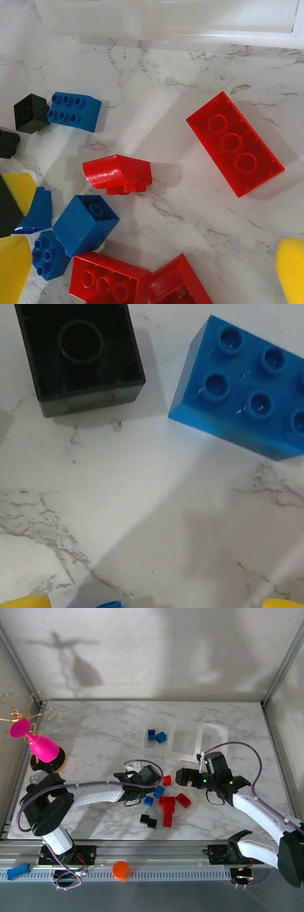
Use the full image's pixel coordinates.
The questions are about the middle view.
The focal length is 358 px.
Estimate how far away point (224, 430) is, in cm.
12.6
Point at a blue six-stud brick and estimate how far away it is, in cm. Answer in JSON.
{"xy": [249, 387], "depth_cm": 11.7}
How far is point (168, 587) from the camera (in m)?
0.130
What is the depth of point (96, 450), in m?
0.125
